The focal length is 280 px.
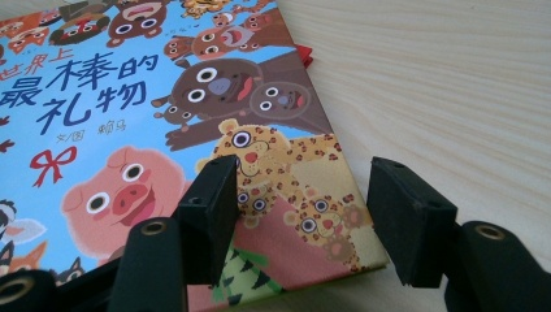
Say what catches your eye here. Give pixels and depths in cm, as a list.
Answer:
- book (131, 117): 14.6 cm

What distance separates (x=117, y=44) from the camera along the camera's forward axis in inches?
7.42

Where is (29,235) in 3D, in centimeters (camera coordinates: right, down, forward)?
(-10.0, 3.3, 11.5)

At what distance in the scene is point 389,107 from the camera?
0.164 metres

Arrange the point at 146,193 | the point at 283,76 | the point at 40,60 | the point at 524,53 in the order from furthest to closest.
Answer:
the point at 40,60
the point at 524,53
the point at 283,76
the point at 146,193

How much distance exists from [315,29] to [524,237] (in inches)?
7.12

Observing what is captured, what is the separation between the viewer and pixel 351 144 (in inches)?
6.06

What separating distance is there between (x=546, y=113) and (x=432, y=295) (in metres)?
0.118

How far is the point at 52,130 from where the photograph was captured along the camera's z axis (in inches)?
5.85

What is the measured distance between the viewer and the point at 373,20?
8.31 inches

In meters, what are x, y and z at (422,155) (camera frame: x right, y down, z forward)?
(0.075, 0.000, 0.143)

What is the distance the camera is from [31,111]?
0.526ft

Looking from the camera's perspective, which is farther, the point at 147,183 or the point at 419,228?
the point at 147,183

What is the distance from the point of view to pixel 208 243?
0.218ft

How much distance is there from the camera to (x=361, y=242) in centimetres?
9.6

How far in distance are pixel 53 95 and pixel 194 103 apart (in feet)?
0.302

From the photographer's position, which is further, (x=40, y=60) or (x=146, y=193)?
(x=40, y=60)
